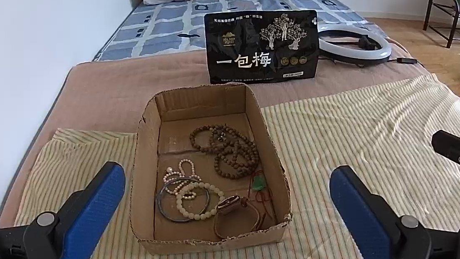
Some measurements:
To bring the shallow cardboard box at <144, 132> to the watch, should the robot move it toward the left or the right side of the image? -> right
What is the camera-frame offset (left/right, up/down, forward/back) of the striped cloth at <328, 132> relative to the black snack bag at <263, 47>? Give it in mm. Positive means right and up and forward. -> (+97, -161, -106)
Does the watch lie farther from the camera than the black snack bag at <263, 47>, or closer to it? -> closer
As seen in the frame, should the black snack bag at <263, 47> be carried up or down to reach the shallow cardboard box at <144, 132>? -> down
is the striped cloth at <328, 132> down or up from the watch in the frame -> up
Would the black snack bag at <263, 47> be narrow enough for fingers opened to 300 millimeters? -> Yes
